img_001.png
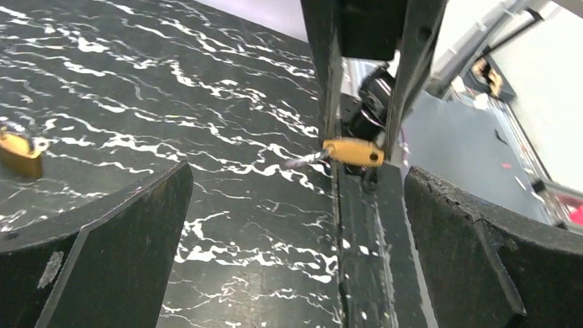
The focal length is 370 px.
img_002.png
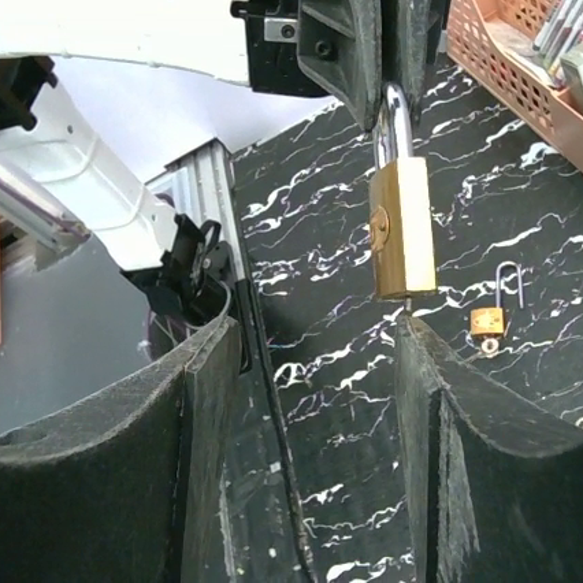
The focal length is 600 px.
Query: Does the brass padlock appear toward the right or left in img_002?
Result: right
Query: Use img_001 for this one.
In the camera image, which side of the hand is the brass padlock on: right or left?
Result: left
